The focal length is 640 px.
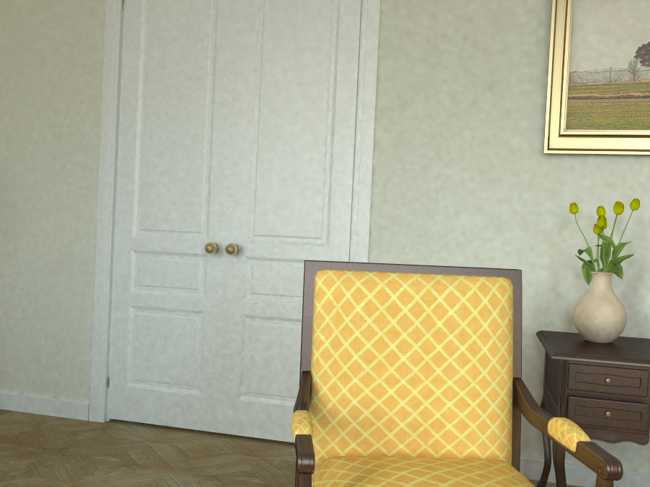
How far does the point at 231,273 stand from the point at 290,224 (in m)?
0.44

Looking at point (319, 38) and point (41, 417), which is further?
point (41, 417)

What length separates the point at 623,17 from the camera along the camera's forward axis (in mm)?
3062

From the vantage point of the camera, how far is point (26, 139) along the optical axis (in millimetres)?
3874

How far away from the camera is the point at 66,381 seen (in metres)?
3.81

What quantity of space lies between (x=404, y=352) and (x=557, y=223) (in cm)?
165

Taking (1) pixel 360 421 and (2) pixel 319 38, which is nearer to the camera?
(1) pixel 360 421

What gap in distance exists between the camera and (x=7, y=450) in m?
3.20

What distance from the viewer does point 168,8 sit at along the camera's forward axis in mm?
3664

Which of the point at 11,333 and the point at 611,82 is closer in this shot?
the point at 611,82

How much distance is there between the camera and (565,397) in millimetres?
2417

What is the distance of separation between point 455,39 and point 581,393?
1848mm

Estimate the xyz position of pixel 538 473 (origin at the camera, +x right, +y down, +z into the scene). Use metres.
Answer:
(1.05, 1.14, 3.17)

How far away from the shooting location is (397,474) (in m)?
1.57

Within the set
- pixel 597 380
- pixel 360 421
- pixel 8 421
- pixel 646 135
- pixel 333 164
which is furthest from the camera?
pixel 8 421

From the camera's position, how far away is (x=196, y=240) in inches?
143

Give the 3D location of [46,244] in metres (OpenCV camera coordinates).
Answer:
(-1.69, 0.00, 3.84)

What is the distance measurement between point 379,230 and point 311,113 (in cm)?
74

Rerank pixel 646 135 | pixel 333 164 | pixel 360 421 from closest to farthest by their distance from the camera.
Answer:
pixel 360 421 < pixel 646 135 < pixel 333 164

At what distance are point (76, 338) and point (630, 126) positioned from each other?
3.24 meters

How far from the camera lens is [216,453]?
10.9 ft

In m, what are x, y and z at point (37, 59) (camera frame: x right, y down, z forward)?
(-1.75, -1.12, 3.86)

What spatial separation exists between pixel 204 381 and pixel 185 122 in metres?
1.48
